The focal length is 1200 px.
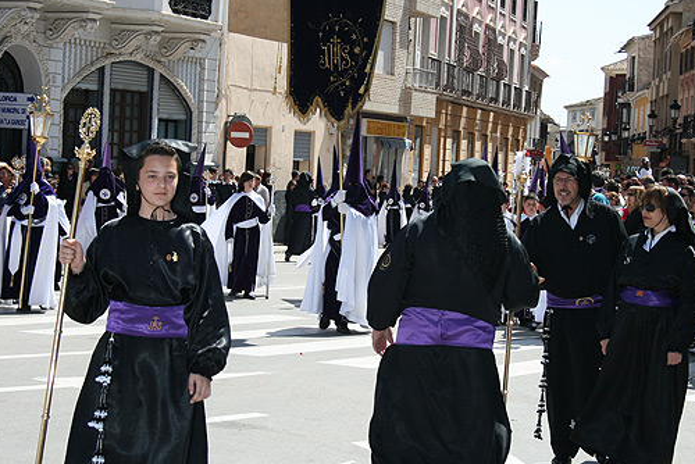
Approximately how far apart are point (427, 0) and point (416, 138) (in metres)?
4.94

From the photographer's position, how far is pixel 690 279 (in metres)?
7.58

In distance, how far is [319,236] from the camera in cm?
1582

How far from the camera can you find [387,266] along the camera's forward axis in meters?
5.74

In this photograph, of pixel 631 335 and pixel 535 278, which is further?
pixel 631 335

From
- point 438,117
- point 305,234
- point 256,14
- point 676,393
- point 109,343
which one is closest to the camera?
point 109,343

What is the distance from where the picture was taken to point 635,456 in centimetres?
765

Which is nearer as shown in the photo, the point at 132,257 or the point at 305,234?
the point at 132,257

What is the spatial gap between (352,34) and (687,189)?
5094 millimetres

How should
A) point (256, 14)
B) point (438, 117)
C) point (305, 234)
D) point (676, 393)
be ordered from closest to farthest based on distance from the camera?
point (676, 393)
point (305, 234)
point (256, 14)
point (438, 117)

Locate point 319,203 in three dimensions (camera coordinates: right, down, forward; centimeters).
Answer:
(-43, -43, 1801)

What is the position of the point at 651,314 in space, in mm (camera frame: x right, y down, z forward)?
(1947, 530, 7681)

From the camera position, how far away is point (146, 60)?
25536 millimetres

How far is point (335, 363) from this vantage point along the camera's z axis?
11.9 metres

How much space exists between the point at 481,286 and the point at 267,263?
12515 millimetres

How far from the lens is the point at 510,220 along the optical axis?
688 inches

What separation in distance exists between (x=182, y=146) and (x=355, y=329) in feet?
31.4

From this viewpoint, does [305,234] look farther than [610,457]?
Yes

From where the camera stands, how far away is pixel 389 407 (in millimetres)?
5652

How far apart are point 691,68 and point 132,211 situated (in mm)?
50126

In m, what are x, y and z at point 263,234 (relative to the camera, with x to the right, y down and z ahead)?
(-1.28, 0.03, 18.19)

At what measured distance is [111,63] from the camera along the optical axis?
24774mm

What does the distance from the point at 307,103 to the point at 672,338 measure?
34.4ft
